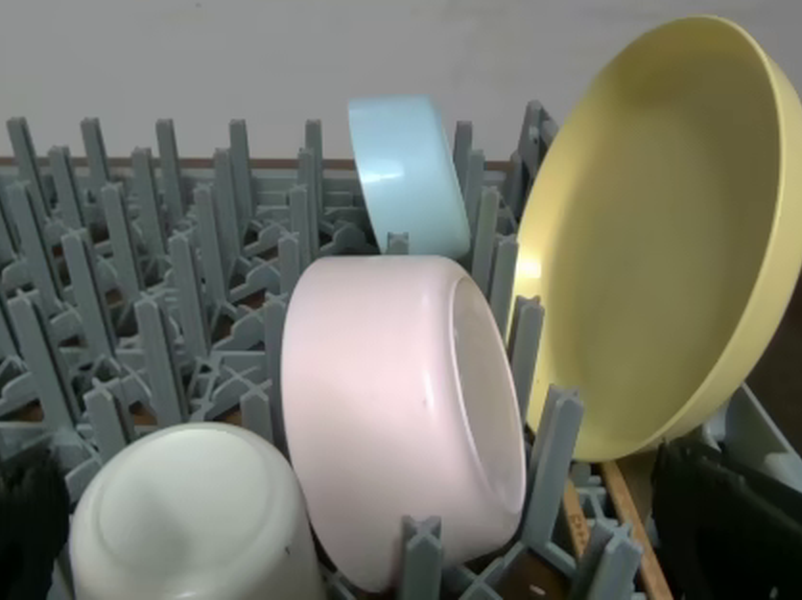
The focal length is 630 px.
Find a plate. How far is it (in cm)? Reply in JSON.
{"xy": [678, 238], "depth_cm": 25.1}
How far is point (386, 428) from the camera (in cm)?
17.3
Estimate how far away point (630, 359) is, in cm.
26.3
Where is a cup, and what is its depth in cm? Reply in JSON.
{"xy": [187, 514], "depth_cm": 15.2}
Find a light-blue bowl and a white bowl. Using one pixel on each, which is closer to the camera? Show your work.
Light-blue bowl: pixel (405, 179), depth ~ 31.9 cm
White bowl: pixel (396, 388), depth ~ 17.6 cm
Depths: 17.6 < 31.9
Closer: white bowl
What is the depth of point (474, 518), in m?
0.179
